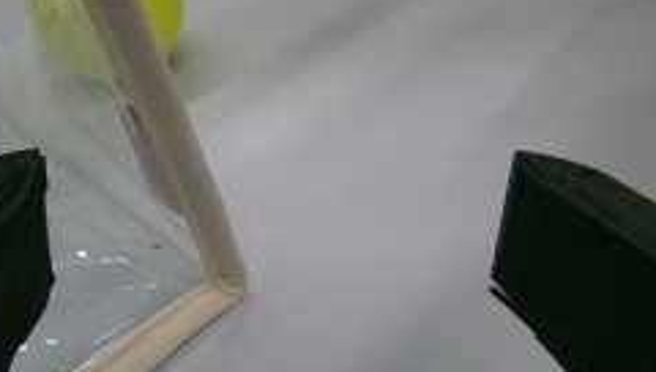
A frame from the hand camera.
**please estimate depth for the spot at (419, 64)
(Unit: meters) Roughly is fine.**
0.28 meters

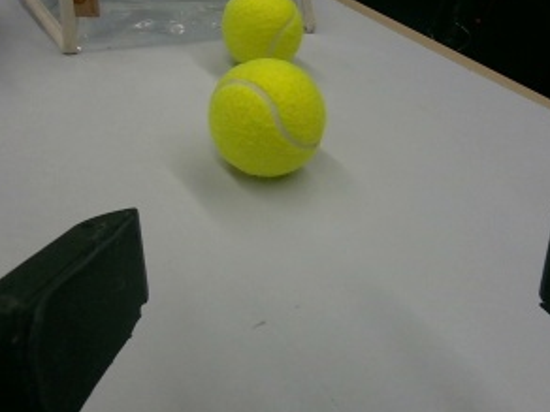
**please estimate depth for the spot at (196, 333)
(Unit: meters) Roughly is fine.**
0.17 meters

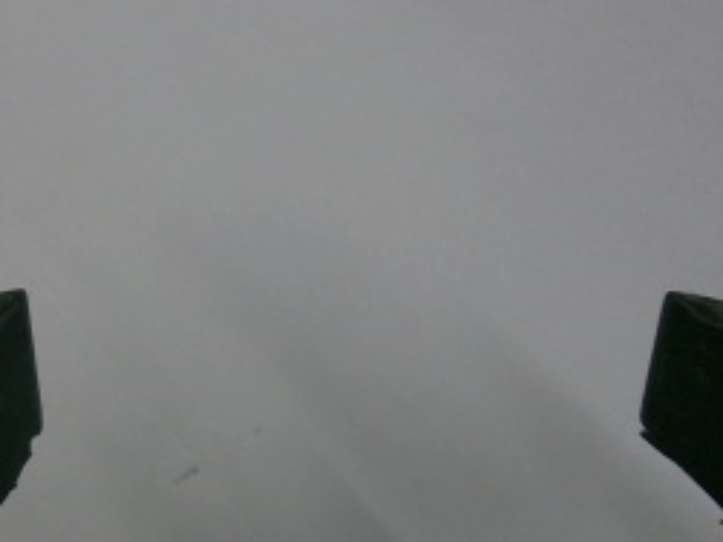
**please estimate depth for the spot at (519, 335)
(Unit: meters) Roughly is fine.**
0.18 meters

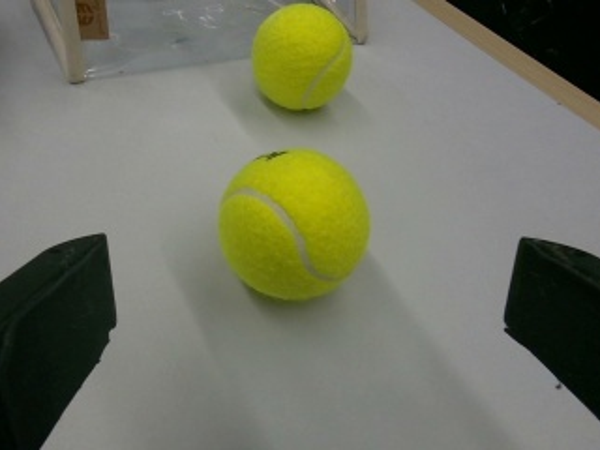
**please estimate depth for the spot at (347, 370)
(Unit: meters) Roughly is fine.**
0.18 meters

